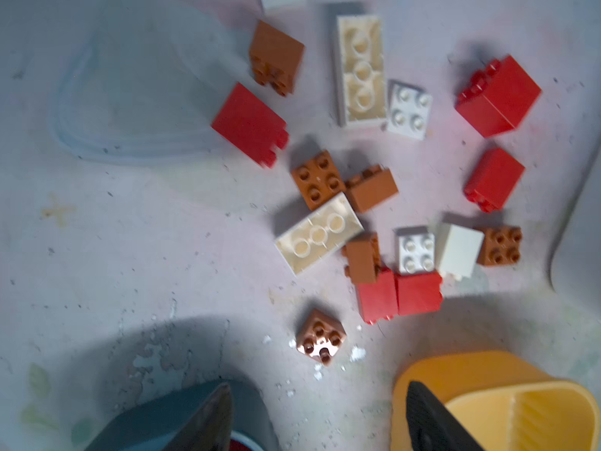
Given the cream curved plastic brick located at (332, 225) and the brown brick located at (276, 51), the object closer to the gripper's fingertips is the cream curved plastic brick.
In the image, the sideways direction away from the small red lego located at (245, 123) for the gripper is right.
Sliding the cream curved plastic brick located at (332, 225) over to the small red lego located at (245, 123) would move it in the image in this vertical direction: up.
